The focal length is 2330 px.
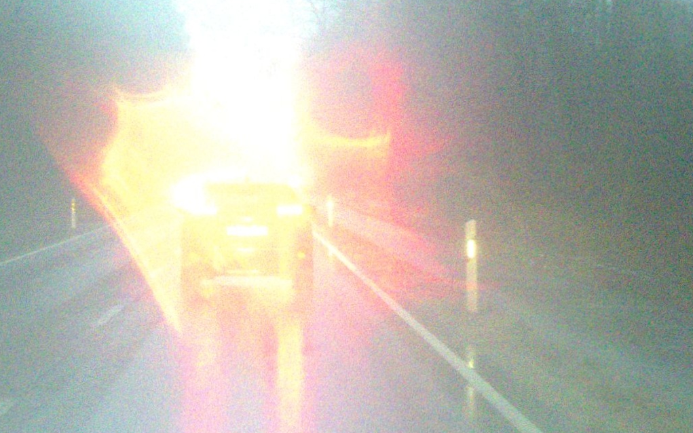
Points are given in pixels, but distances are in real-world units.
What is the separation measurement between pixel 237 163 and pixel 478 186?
12.3 ft

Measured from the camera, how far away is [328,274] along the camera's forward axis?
2953cm

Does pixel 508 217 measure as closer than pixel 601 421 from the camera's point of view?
No

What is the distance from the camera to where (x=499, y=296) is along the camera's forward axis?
27.0 m

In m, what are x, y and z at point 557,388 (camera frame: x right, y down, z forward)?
(1.60, 1.29, 17.65)

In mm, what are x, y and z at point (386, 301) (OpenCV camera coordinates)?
(509, 1069, 29405)

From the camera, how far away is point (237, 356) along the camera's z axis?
1154 inches

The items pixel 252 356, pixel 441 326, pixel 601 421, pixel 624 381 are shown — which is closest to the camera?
pixel 601 421

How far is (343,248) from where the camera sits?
29.5 m

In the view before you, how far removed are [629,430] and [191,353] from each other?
14.9 metres

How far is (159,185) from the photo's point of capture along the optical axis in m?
29.4

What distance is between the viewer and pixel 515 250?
88.5 feet

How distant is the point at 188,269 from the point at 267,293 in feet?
3.43

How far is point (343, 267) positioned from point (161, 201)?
96.4 inches

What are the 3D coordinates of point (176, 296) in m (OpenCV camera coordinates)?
(-2.16, 1.02, 29.58)

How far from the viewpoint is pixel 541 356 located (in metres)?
20.6

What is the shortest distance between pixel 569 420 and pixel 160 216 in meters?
14.3

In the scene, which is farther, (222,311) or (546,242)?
(222,311)

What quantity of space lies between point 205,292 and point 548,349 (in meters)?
8.53

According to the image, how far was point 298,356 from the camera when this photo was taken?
96.9 feet

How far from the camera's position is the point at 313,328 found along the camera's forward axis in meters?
29.6

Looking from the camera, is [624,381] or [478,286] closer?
[624,381]

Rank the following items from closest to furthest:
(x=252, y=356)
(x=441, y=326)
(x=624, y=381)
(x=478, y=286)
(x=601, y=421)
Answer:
(x=601, y=421)
(x=624, y=381)
(x=441, y=326)
(x=478, y=286)
(x=252, y=356)
